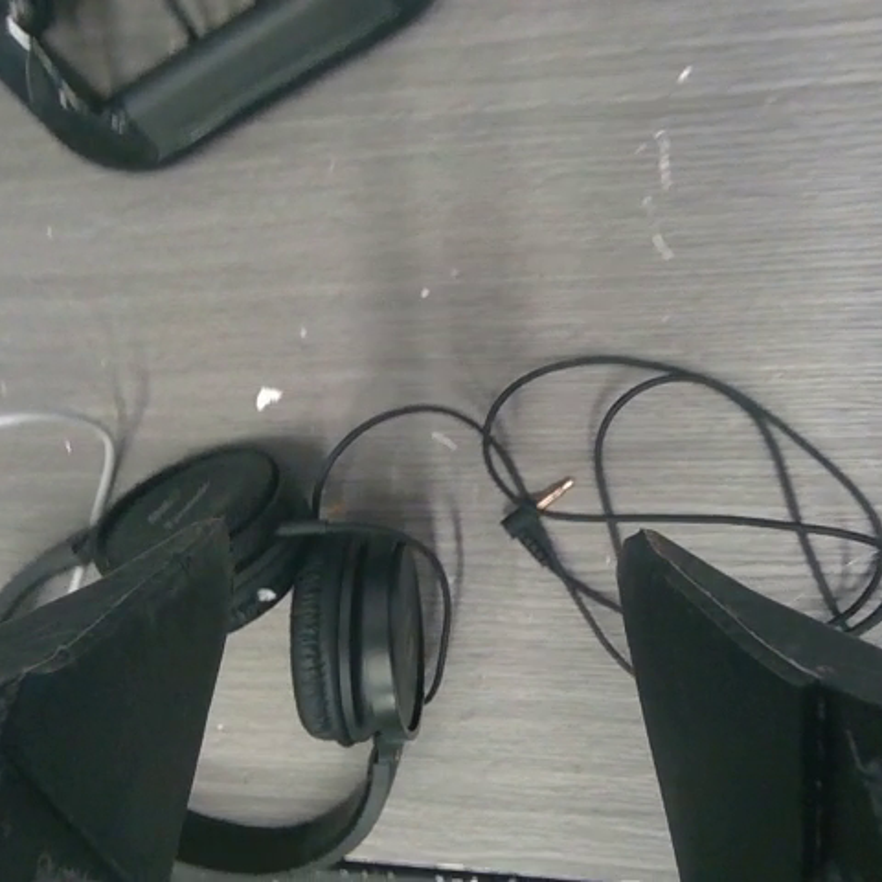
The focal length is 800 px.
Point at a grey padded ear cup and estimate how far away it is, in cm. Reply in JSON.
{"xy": [315, 588], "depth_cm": 23.6}
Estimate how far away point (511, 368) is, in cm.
26.7
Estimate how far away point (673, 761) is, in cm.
11.8
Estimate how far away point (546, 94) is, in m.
0.246
